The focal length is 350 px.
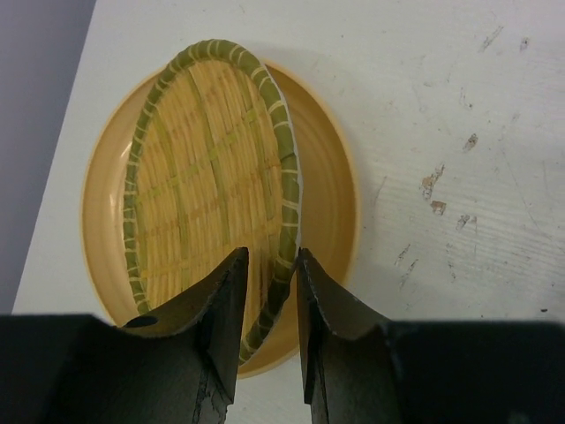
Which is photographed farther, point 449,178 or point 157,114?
point 157,114

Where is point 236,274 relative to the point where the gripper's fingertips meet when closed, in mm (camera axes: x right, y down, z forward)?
(-10, -4, -31)

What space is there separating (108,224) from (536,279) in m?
0.259

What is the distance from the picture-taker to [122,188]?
0.243 meters

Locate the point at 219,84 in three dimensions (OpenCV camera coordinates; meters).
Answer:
(-0.037, -0.070, 0.185)

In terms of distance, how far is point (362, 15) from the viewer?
204 millimetres

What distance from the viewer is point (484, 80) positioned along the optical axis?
18.0 centimetres

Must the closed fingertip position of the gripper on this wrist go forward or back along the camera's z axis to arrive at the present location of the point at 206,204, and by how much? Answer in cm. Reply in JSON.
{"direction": "forward", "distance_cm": 5.6}

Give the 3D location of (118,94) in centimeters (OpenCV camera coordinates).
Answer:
(-13.5, -9.6, 27.3)

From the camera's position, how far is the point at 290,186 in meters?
0.141

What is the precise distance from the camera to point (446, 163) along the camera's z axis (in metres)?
0.186

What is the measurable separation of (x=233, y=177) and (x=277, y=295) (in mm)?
74

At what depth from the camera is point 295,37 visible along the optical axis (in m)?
0.220

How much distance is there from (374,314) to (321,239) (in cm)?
12.3

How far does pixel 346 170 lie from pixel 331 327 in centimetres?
13.8

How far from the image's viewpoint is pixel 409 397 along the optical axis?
0.032m

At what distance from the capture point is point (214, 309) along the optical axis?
0.275 feet

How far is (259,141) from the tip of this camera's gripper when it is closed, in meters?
0.063

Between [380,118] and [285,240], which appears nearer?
[285,240]

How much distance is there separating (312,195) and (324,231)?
0.074ft

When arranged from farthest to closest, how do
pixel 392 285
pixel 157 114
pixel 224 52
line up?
pixel 157 114, pixel 392 285, pixel 224 52

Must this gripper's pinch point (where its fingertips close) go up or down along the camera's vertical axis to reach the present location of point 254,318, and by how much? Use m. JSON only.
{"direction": "down", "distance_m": 0.021}

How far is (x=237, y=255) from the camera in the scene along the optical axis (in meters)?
0.133

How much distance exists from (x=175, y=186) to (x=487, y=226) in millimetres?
182

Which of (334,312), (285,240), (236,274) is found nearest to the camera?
(334,312)

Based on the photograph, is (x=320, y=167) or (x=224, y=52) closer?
(x=224, y=52)

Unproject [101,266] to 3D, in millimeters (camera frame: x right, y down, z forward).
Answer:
(-126, 35, 232)
